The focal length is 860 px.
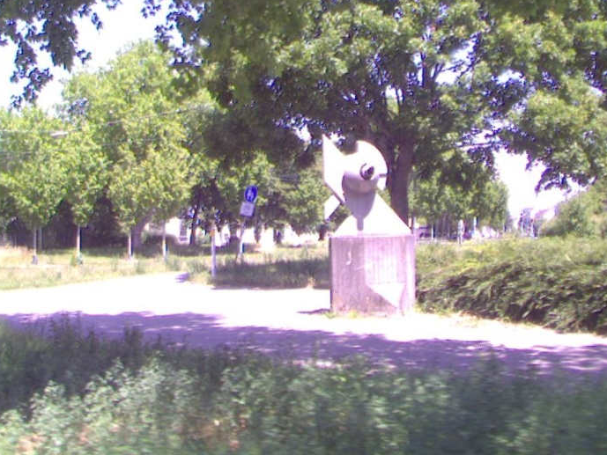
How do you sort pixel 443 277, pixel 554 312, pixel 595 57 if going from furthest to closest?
pixel 595 57 > pixel 443 277 > pixel 554 312

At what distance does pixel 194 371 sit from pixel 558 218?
51.0 m

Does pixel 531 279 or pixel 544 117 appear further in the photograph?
pixel 544 117

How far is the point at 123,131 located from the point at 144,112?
2604mm

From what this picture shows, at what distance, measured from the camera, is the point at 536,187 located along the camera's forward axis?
3218cm

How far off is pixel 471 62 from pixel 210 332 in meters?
13.4

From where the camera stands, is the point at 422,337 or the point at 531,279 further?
the point at 531,279

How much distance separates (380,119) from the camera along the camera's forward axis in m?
27.8

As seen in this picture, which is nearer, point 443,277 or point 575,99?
point 443,277

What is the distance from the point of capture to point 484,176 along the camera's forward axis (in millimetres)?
30445

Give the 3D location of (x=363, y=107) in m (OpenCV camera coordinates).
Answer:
(1.82, -3.50, 26.57)

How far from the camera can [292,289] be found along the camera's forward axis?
943 inches

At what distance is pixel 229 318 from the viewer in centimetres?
1657

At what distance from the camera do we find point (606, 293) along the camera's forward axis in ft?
40.8

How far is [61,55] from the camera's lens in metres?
12.9

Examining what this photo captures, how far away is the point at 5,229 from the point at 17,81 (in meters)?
61.1

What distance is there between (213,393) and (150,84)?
5944 centimetres

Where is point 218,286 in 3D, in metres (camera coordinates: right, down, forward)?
(-2.47, 1.65, 24.94)

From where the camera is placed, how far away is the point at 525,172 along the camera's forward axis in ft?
98.0

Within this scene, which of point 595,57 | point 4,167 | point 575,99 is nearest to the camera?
point 575,99

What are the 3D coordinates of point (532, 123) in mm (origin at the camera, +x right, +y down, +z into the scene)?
(5549, -2406, 21194)

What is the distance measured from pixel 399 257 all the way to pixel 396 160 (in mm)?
11658

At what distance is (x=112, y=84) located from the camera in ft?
218
